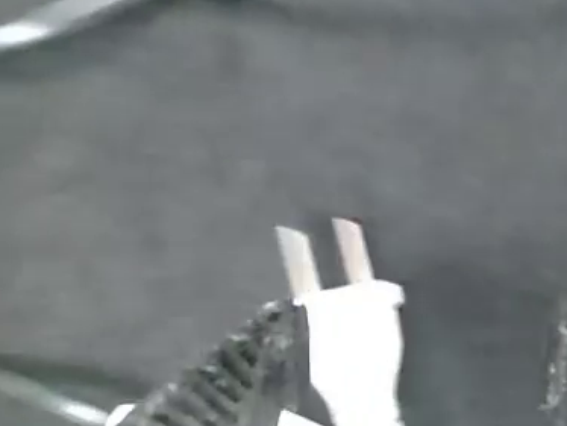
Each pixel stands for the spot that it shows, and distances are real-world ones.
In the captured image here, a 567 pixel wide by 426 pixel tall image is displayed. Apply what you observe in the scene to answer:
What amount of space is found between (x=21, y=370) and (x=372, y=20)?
114mm

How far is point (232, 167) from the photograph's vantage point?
0.155 m

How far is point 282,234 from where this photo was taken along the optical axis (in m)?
0.155

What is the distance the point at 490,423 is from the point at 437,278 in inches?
1.40

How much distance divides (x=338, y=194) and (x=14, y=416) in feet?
0.308

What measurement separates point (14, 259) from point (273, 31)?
79 mm

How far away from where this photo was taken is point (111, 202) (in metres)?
0.161

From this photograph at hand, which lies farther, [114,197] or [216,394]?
[114,197]

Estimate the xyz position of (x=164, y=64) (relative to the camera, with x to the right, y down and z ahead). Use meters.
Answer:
(-0.026, -0.033, 0.156)

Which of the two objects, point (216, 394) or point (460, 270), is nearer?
point (216, 394)

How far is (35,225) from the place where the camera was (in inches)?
6.48

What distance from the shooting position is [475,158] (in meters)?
0.146

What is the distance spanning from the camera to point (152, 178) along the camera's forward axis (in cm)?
15.9

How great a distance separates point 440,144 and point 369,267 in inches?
1.23

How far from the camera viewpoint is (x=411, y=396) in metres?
0.154

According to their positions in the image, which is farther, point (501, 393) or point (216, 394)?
point (501, 393)

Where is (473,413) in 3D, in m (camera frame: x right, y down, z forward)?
(0.043, 0.045, 0.152)

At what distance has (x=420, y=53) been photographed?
14.6 cm

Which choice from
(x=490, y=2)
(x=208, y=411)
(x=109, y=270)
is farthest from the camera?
(x=109, y=270)

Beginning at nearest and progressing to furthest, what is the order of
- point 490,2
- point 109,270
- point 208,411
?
point 208,411, point 490,2, point 109,270

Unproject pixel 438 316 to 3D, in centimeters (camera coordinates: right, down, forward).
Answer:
(3.5, 2.3, 15.1)

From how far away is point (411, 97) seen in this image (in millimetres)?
147

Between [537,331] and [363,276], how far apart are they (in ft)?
0.133
